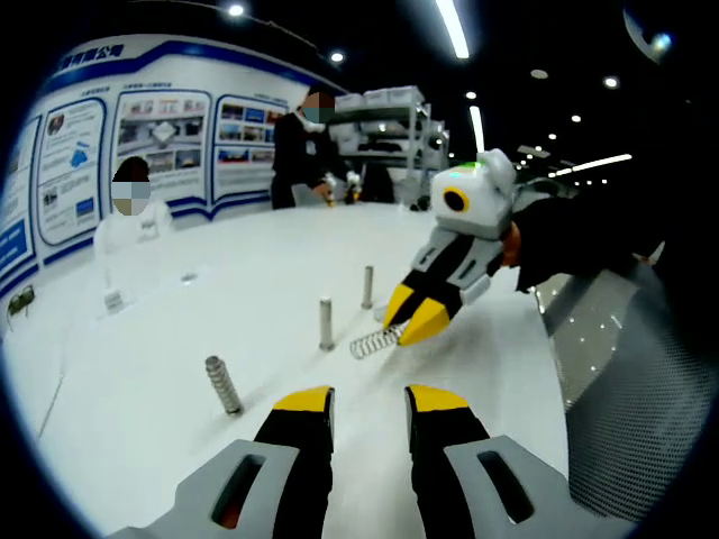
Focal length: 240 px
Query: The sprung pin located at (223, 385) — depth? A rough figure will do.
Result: About 13 cm.
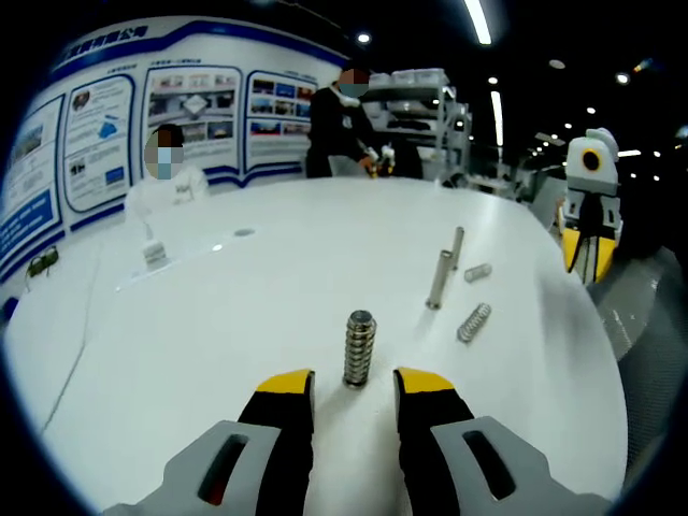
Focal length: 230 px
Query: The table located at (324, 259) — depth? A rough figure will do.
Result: About 30 cm.
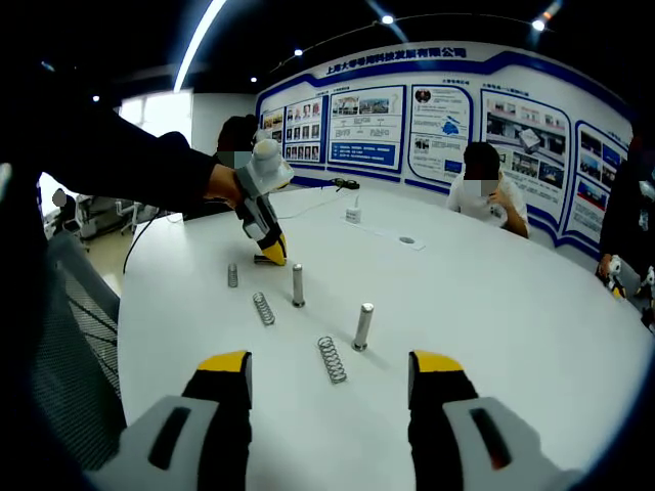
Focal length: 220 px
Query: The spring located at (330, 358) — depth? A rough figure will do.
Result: About 19 cm.
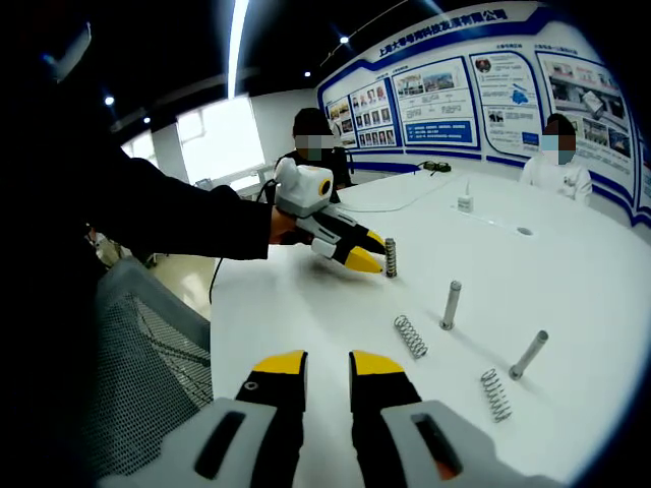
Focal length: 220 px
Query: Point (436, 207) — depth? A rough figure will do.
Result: About 50 cm.
